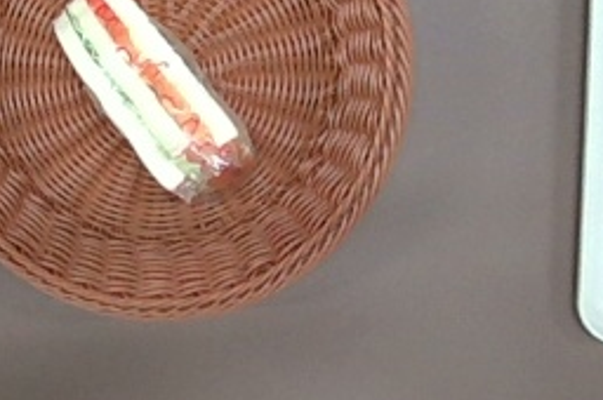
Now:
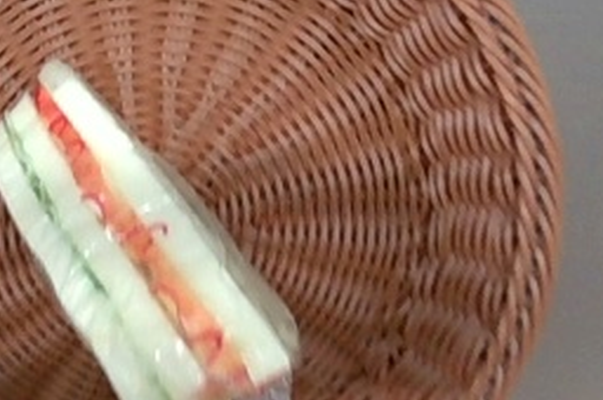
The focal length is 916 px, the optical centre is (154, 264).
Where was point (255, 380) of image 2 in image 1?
[218, 143]
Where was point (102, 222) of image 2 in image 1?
[129, 63]
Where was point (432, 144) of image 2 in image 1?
[338, 26]
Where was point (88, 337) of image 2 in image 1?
[121, 130]
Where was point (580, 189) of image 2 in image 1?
[439, 59]
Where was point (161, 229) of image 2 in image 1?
[164, 64]
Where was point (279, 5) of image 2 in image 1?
out of view
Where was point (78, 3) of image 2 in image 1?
out of view
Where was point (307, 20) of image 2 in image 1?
out of view
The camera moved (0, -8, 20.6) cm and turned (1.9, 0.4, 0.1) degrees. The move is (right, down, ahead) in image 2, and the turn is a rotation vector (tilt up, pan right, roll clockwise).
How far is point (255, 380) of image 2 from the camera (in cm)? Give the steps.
In image 1: (218, 143)
Lens distortion: small
Without the rotation = (218, 143) rotated by (-1.9, -0.4, -0.1) degrees = (211, 174)
Parallax in y = 174 - 380 = -206 px
Pixels from centre = 174 - 264 = -90 px
Depth = (focal length * move down - pixels from centre * move ahead) / parallax = (916 * (-8) - (-90) * 20.6) / (-206) = (-7328 - (-1854)) / (-206) = -5474 / (-206) = 26.6 cm
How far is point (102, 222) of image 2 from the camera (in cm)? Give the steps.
In image 1: (129, 63)
Lens distortion: small
Without the rotation = (129, 63) rotated by (-1.9, -0.4, -0.1) degrees = (122, 95)
Parallax in y = 95 - 222 = -127 px
Pixels from centre = 95 - 264 = -169 px
Depth = (focal length * move down - pixels from centre * move ahead) / parallax = (916 * (-8) - (-169) * 20.6) / (-127) = (-7328 - (-3481.4)) / (-127) = -3846.6 / (-127) = 30.3 cm
